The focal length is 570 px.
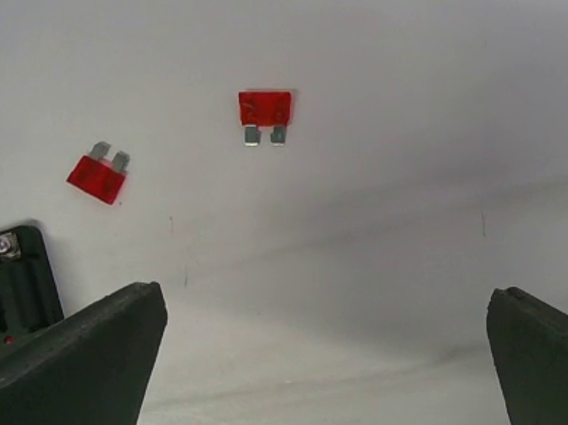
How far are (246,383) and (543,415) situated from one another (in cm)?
12.0

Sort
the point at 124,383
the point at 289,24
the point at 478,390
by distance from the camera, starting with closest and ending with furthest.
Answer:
the point at 124,383
the point at 478,390
the point at 289,24

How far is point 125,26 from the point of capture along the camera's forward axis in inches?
8.83

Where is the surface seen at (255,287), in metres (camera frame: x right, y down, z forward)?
(-0.010, 0.027, 0.208)

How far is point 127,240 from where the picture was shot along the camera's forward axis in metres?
0.217

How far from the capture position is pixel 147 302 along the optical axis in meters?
0.141

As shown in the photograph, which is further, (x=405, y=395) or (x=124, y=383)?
(x=405, y=395)

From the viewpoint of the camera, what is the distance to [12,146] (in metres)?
0.228

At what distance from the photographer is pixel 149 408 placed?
0.211m

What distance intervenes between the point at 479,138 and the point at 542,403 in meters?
0.113

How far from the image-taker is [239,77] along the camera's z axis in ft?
0.706

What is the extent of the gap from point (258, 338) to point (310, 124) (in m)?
0.080

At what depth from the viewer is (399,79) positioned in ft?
0.674

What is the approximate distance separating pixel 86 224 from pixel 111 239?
0.037 feet

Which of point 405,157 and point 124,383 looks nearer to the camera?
point 124,383

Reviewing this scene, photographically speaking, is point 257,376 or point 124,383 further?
point 257,376

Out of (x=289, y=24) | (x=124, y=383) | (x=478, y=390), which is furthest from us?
(x=289, y=24)

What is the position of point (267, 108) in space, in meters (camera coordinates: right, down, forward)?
(-0.006, -0.038, 0.210)

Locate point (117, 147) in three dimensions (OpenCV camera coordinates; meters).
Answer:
(-0.062, -0.024, 0.221)

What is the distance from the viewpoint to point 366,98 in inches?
8.14

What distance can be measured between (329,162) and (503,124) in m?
0.063

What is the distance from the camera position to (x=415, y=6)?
0.677 ft

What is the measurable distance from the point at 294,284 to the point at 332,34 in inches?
3.64
